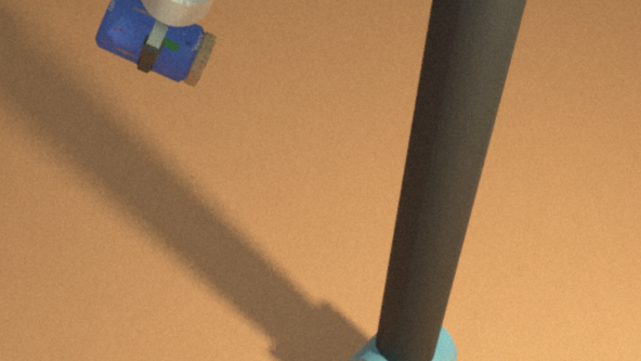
**Question:** Between point (456, 326) and the jar @ (132, 29), which is nearer the lens? Reply in plain English.
**Answer:** Looks like the jar @ (132, 29).

**Question:** Need to know if point (264, 343) is further from the camera than point (465, 226).
**Answer:** Yes.

**Question:** How far apart, point to point, are point (456, 326) and point (458, 293) (cm)? Reply in plain English.
**Answer:** The distance is about 5.2 centimetres.

**Question:** Find the distance between point (520, 322) and the camera. (Unit: cm) Reply in plain English.
**Answer:** Roughly 118.6 centimetres from the viewpoint.

**Question:** whether point (473, 140) is farther from the viewer than point (97, 41)
**Answer:** No.

**Question:** Give the 3D distance separating the jar @ (132, 29) and point (465, 226). (Unit: cm) Reply in plain English.
**Answer:** Best guess: 42.0 centimetres.

**Question:** Is point (458, 293) in excess of 70 centimetres from the lens?
**Answer:** Yes.

